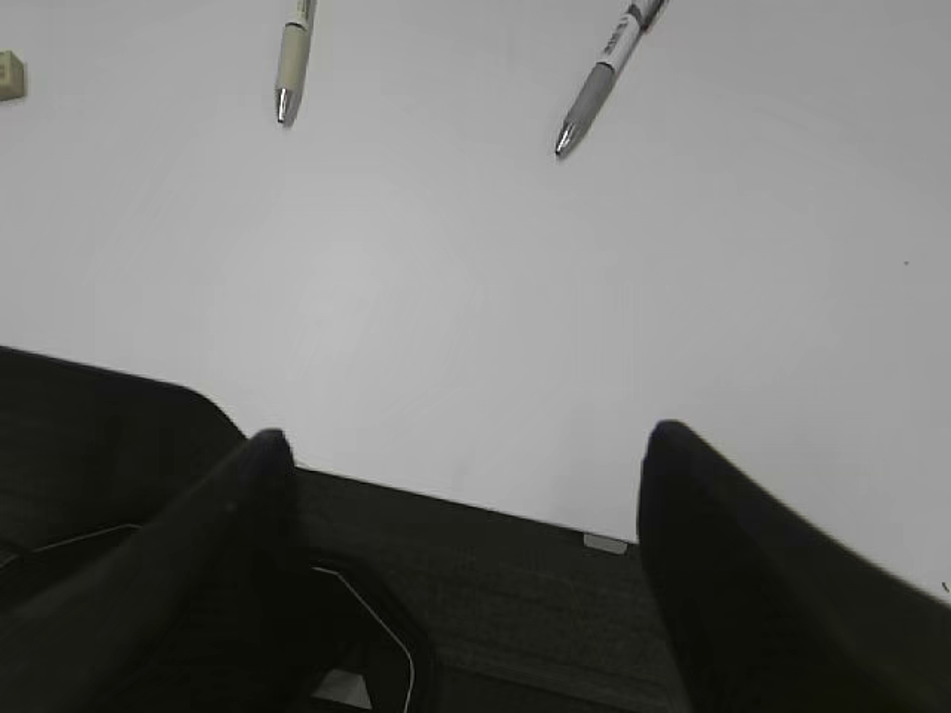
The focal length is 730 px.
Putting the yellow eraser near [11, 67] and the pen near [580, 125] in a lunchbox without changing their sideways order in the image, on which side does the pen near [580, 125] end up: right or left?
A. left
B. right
B
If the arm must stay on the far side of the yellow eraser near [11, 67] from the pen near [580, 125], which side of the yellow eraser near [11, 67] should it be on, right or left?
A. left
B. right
A
